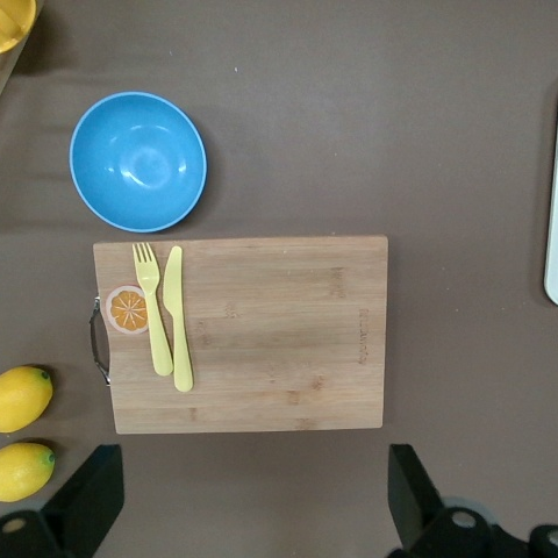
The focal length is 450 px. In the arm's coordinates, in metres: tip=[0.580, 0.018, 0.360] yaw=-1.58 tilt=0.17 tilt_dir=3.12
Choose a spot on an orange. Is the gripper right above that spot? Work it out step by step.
Orange: at (124, 305)
Going straight down, the gripper lands at: (276, 259)
Gap right in the picture ≈ -0.173 m
Gap up in the picture ≈ -0.048 m
Picture right, in the arm's axes = (cos(yaw), sin(yaw)) = (cos(-1.58), sin(-1.58)) = (-0.009, -1.000)
Picture up, in the arm's axes = (-sin(yaw), cos(yaw)) = (1.000, -0.009)
Move = gap right · picture right + gap up · picture up = -0.173 · (-0.009, -1.000) + (-0.048) · (1.000, -0.009) = (-0.046, 0.173) m
Goal = tip + move = (0.580, 0.018) + (-0.046, 0.173) = (0.534, 0.191) m
Distance to move = √((-0.046)² + 0.173²) = 0.179 m
Lined up (within 0.02 m)? 0.179 ≥ 0.02, so no
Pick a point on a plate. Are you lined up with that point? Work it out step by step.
Plate: at (137, 156)
Going straight down, the gripper lands at: (276, 259)
Gap right in the picture ≈ -0.144 m
Gap up in the picture ≈ 0.115 m
Picture right, in the arm's axes = (cos(yaw), sin(yaw)) = (cos(-1.58), sin(-1.58)) = (-0.009, -1.000)
Picture up, in the arm's axes = (-sin(yaw), cos(yaw)) = (1.000, -0.009)
Move = gap right · picture right + gap up · picture up = -0.144 · (-0.009, -1.000) + 0.115 · (1.000, -0.009) = (0.116, 0.143) m
Goal = tip + move = (0.580, 0.018) + (0.116, 0.143) = (0.696, 0.161) m
Distance to move = √(0.116² + 0.143²) = 0.184 m
Lined up (within 0.02 m)? 0.184 ≥ 0.02, so no
